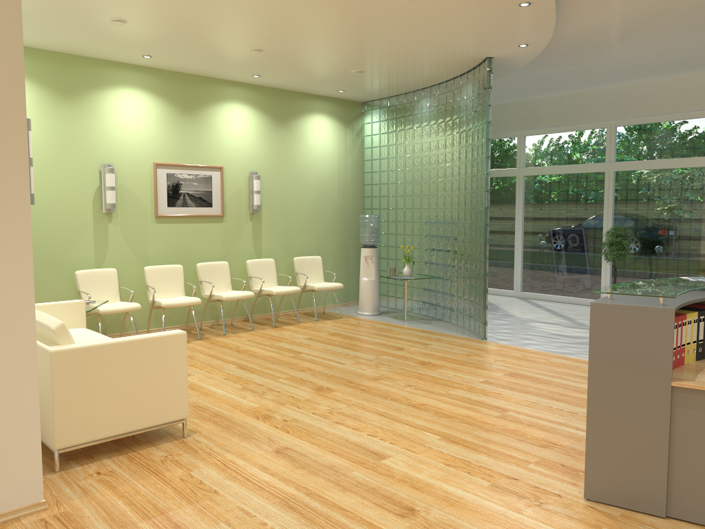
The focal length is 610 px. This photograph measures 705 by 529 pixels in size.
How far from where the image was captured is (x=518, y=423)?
4498 mm

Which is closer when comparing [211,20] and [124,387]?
[124,387]

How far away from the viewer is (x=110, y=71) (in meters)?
7.29

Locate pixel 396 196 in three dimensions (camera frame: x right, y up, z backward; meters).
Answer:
(0.69, 1.07, -9.59)

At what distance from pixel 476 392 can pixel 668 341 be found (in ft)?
7.91

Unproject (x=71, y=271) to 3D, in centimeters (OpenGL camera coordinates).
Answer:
(-328, -8, -714)

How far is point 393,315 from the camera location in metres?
9.22

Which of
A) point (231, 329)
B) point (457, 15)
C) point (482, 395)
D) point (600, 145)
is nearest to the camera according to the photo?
point (482, 395)

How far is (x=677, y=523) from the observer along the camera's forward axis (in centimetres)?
305

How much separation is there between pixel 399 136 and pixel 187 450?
658 cm

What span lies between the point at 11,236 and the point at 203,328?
522cm

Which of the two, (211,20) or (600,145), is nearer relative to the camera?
(211,20)

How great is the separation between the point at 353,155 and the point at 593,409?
24.1 ft

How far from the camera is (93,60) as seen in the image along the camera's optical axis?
7148 mm

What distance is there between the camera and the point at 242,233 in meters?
8.67

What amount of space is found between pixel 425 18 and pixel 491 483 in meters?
4.18

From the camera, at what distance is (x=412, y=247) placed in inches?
346

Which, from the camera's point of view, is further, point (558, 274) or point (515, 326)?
point (558, 274)

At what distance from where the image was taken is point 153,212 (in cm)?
777

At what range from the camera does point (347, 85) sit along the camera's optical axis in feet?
28.7

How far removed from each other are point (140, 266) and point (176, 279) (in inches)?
18.6

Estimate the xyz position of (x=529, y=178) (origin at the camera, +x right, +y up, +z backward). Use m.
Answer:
(3.15, 1.53, -10.87)

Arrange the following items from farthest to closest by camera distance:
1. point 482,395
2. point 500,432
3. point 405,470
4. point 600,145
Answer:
point 600,145 > point 482,395 > point 500,432 > point 405,470
